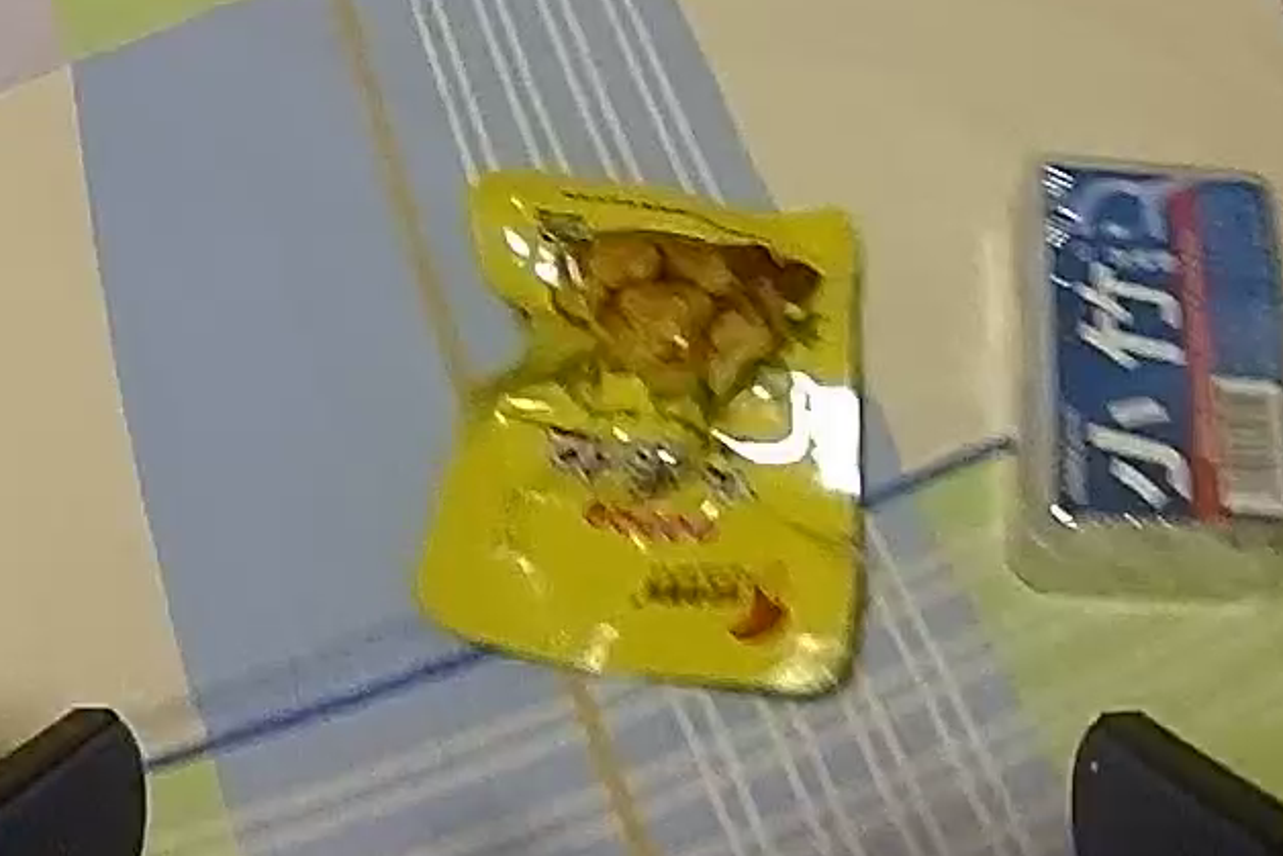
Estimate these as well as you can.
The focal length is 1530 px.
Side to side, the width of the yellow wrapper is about 77 millimetres.
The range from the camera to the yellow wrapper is 286 millimetres.
